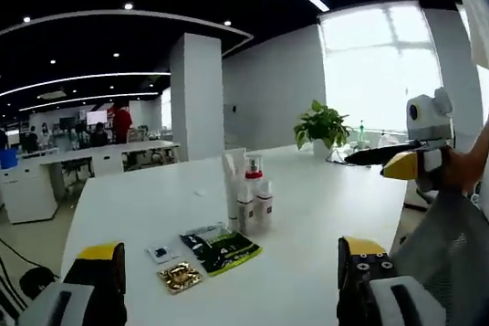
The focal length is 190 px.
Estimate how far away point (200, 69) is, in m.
2.826
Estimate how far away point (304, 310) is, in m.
0.186
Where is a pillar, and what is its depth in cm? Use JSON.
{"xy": [195, 93], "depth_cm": 284.5}
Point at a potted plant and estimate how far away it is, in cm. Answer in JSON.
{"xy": [318, 125], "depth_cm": 110.5}
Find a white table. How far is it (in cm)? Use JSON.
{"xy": [311, 289], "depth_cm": 22.1}
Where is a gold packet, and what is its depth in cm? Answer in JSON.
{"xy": [181, 276], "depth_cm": 27.2}
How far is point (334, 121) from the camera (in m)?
1.099
